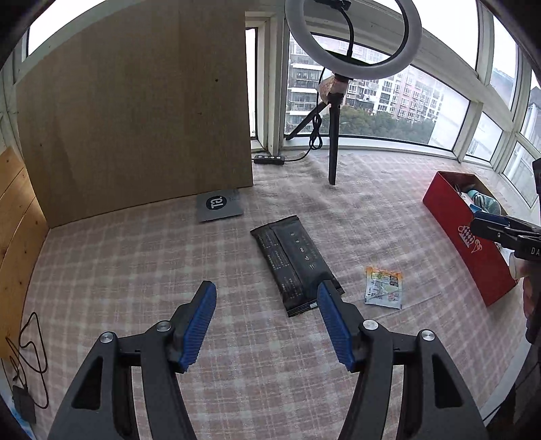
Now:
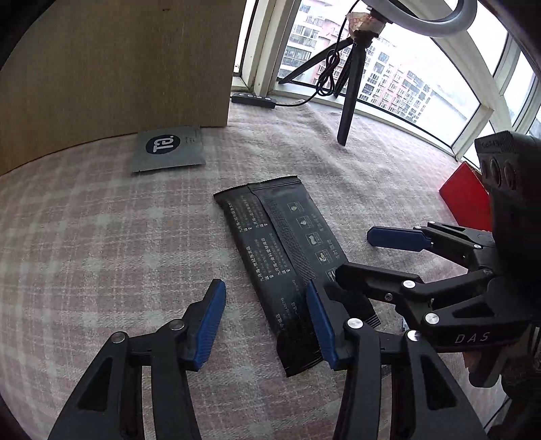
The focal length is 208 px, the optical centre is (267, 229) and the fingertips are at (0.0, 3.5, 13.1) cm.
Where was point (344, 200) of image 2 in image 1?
[327, 225]
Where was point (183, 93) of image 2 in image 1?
[220, 165]
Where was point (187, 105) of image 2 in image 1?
[225, 173]
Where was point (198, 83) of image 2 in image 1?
[229, 156]
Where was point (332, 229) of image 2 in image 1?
[316, 244]
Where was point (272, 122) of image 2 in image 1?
[282, 176]
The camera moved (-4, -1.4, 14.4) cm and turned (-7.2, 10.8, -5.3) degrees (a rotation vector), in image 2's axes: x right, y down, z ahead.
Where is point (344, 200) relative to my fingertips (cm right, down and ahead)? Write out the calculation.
Match in image 1: (327, 225)
Lens distortion: small
With the camera's turn undone = (327, 225) rotated by (7.2, -10.8, 5.3) degrees = (288, 203)
Shift in x = 288 - 344 = -56 px
Pixels from centre = 288 - 267 = 21 px
Depth = (focal length * move right - pixels from centre * move ahead) / shift = (208 * (-4) - 21 * 14.4) / (-56) = (-832 - 302.4) / (-56) = -1134.4 / (-56) = 20.3 cm
Right of the camera ~ 7.9 cm
Down from the camera ~ -3.0 cm
From the fingertips = (right, down, depth) - fingertips = (7.9, -3.0, 20.3) - (0.0, 3.5, 13.1) = (7.9, -6.5, 7.2) cm
Would closing now pinch that exact spot? no
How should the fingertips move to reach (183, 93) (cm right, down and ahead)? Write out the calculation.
Match in image 1: (220, 165)
Lens distortion: too large to triangulate
Depth by eye ~ 18.0 cm
Right of the camera ~ -9.3 cm
Down from the camera ~ -15.1 cm
From the fingertips = (right, down, depth) - fingertips = (-9.3, -15.1, 18.0) - (0.0, 3.5, 13.1) = (-9.3, -18.6, 4.9) cm
Would closing now pinch that exact spot? no
